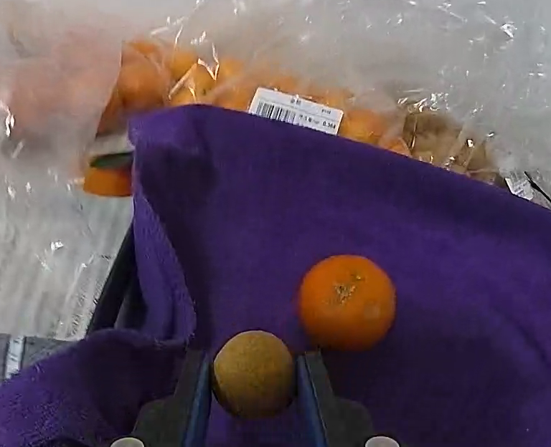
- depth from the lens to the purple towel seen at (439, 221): 26.0 cm
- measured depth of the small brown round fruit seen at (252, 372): 10.6 cm
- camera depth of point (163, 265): 15.5 cm
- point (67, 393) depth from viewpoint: 9.6 cm
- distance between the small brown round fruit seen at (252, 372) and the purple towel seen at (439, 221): 19.1 cm
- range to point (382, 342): 18.7 cm
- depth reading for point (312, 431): 8.4 cm
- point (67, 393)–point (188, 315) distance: 6.4 cm
